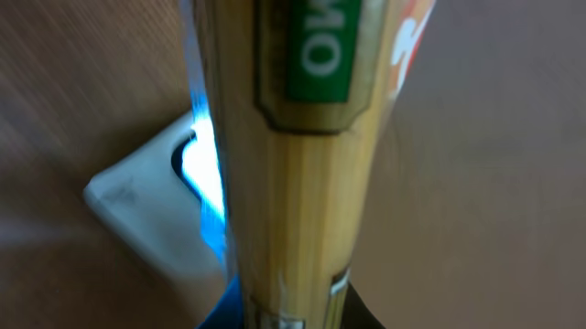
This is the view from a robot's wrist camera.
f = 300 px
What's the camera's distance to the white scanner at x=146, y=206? approximately 6.1 in
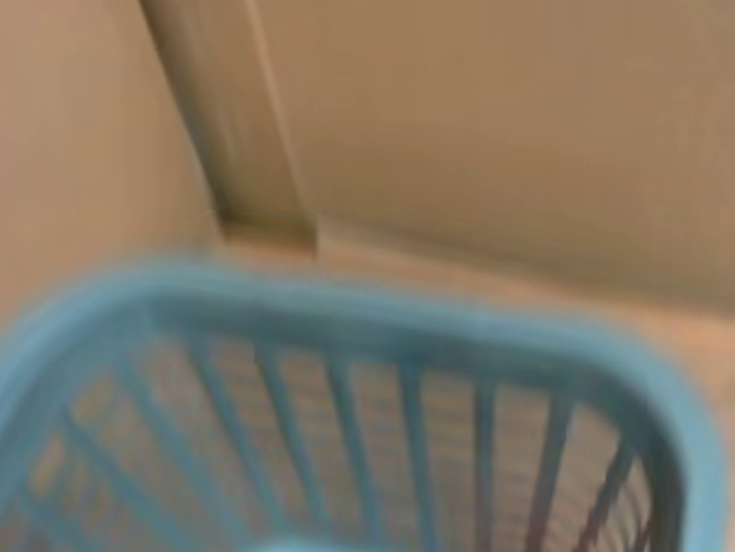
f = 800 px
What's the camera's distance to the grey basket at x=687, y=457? approximately 11.1 in
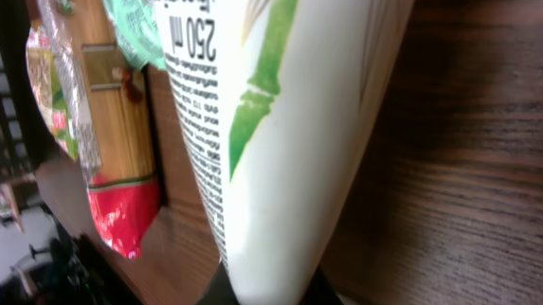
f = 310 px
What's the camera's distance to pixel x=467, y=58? approximately 3.7 in
